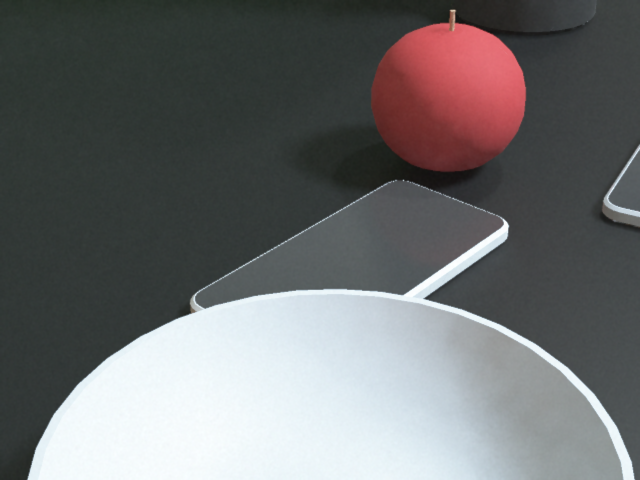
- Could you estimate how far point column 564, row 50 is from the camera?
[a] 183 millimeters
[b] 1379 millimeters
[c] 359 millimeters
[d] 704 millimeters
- [d]
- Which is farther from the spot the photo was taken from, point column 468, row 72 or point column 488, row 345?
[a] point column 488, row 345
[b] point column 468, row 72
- [b]
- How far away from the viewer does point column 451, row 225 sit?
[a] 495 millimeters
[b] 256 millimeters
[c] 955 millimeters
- [a]
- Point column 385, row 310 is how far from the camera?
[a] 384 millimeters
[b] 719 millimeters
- [a]
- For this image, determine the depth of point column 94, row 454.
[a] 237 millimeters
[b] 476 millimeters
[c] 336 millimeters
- [c]
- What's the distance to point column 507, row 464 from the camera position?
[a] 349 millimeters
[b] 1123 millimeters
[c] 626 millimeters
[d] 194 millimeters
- [a]
